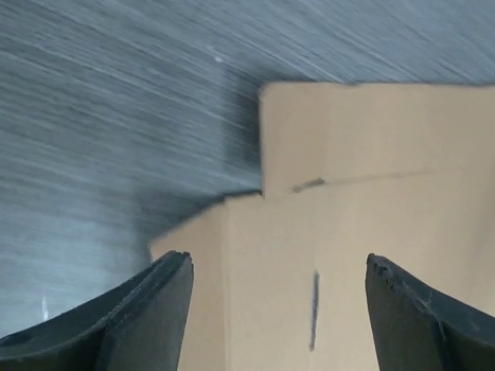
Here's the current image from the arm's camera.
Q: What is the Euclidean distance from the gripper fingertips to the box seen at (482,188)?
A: 256 mm.
